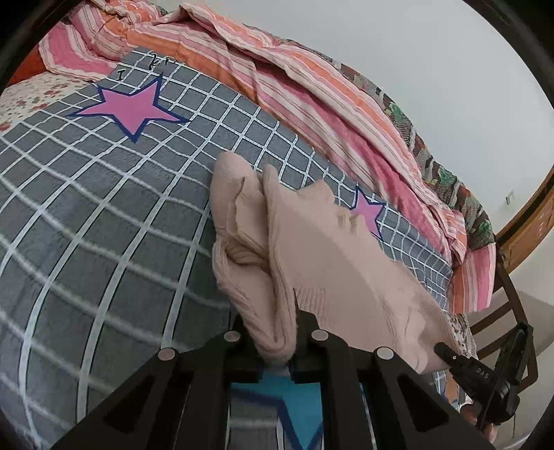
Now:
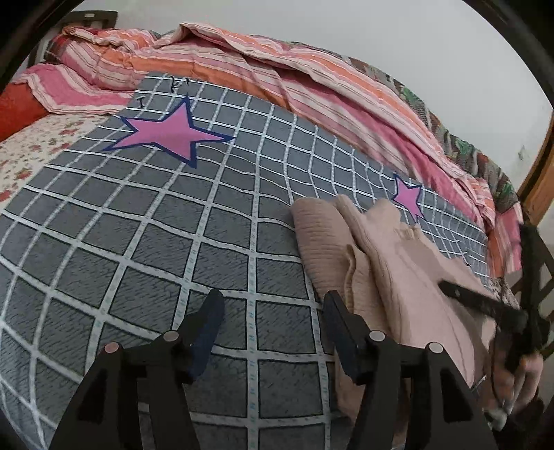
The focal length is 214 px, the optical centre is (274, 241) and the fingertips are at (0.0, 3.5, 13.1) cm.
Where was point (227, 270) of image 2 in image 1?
[114, 236]
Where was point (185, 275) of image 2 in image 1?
[79, 232]
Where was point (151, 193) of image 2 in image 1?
[85, 160]
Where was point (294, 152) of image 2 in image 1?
[245, 144]
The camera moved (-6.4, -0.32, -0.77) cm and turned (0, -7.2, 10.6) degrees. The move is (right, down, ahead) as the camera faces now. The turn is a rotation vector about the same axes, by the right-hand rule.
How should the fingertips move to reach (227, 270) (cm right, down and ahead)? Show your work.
In image 1: (114, 236)
Lens distortion: too large to triangulate
Depth: about 13.7 cm
Right of the camera = (x - centre x) * depth / focal length = (227 - 274) * 13.7 / 214 = -3.0 cm
Down from the camera = (y - centre y) * depth / focal length = (270 - 241) * 13.7 / 214 = 1.9 cm
From the fingertips = (right, down, depth) - fingertips = (-3.0, 1.9, 13.7) - (0.0, 3.5, 13.1) = (-3.0, -1.6, 0.6) cm
Between the fingers? maybe
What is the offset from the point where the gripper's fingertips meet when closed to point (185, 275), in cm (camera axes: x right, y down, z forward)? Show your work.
In image 1: (79, 232)
Lens distortion: too large to triangulate
Depth: about 12.2 cm
Right of the camera: about -5.4 cm
Down from the camera: about 2.1 cm
From the fingertips = (right, down, depth) - fingertips = (-5.4, 2.1, 12.2) - (0.0, 3.5, 13.1) = (-5.4, -1.4, -0.9) cm
Between the fingers? no
